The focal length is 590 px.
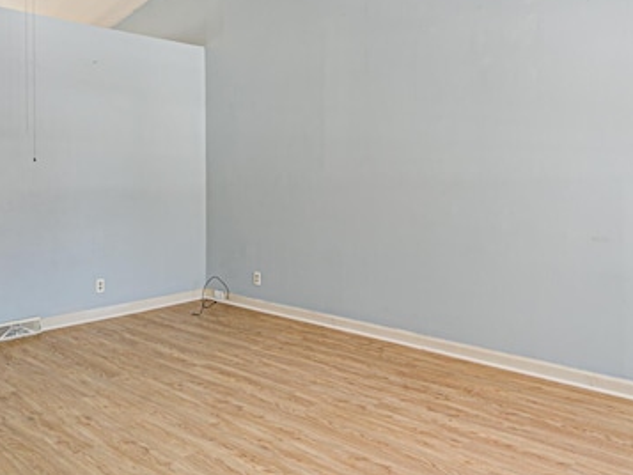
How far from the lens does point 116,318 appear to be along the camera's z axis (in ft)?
16.6

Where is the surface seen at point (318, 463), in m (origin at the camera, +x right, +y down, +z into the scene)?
(-0.01, 1.00, 2.76)

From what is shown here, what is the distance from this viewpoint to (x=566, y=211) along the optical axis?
12.5 feet

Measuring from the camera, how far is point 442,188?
430 cm

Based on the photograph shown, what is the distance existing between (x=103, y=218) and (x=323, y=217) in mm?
1925

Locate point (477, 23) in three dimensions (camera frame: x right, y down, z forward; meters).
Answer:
(1.08, -1.45, 4.01)

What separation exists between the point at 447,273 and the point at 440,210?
0.45 m

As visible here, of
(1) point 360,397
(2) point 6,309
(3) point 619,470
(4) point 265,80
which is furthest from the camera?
(4) point 265,80

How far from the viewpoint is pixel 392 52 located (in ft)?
14.6

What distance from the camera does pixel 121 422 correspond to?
3.05m

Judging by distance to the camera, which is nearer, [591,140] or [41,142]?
[591,140]

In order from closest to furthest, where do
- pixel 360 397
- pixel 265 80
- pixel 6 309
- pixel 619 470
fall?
pixel 619 470 < pixel 360 397 < pixel 6 309 < pixel 265 80

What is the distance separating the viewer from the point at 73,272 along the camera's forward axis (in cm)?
480

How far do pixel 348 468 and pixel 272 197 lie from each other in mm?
2952

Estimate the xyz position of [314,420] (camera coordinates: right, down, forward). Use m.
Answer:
(-0.03, 0.95, 3.21)

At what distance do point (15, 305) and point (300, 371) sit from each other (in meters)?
2.33

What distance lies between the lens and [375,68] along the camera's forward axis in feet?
14.9

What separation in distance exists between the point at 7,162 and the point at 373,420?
3.27m

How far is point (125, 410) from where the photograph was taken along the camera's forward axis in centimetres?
321

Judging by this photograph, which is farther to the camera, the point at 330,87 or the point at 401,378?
the point at 330,87

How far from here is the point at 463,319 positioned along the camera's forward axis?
14.1 feet

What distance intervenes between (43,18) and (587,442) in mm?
4663

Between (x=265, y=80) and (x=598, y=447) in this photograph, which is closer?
(x=598, y=447)
